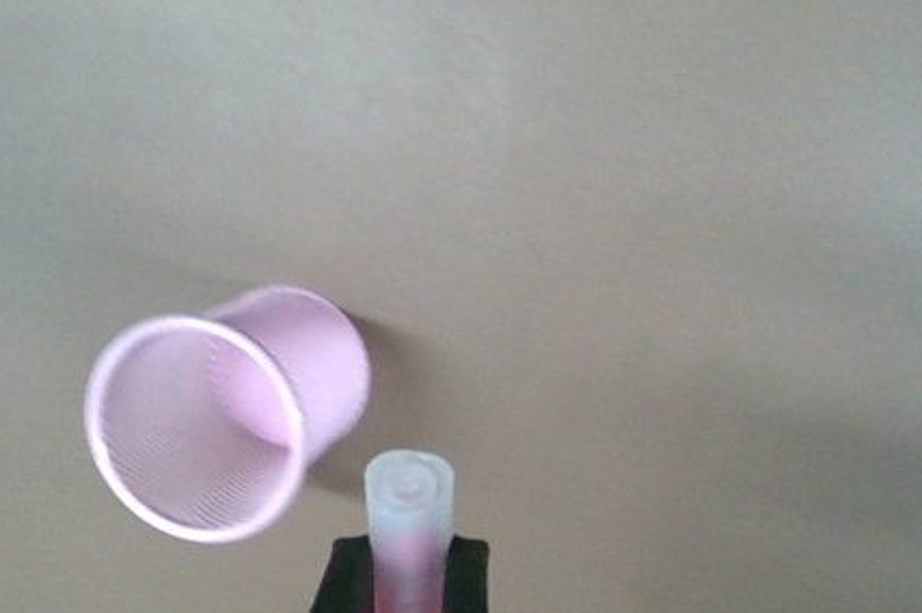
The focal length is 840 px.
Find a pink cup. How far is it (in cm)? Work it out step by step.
Location: (210, 411)
Endpoints: (94, 456), (371, 380)
Size in the image = √((371 - 94)² + (456 - 380)²) = 287 px
True size ≈ 12.4 cm
Depth = focal length · true size / size in the image = 840 · 12.4 / 287 = 36.3 cm
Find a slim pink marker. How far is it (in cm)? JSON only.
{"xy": [407, 482], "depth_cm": 14.6}
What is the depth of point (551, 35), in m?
0.356
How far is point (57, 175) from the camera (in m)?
0.413
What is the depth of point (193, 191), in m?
0.401
